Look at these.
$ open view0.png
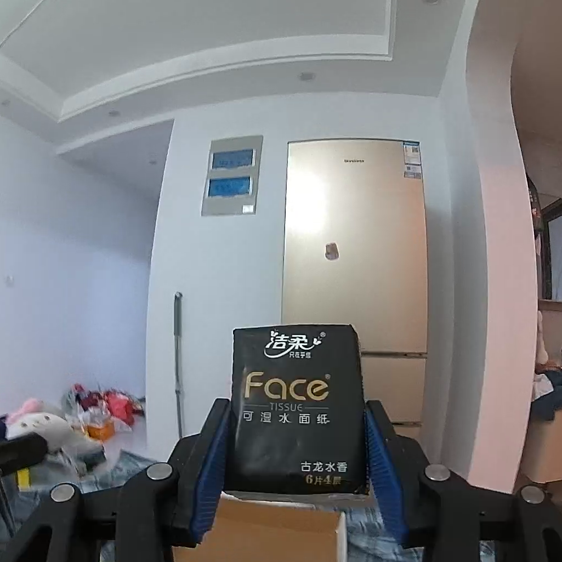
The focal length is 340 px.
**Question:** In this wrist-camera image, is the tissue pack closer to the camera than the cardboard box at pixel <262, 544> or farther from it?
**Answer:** closer

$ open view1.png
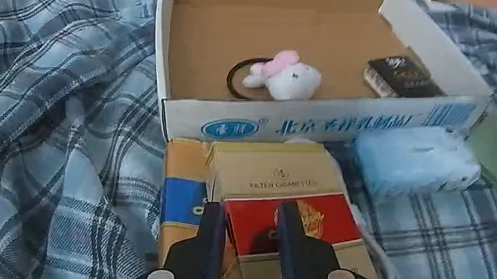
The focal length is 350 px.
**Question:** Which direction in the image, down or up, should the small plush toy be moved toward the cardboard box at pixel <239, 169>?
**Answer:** down

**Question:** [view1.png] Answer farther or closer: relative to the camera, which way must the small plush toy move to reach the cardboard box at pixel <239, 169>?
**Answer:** closer

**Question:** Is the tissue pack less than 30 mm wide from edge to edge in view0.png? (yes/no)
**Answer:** no

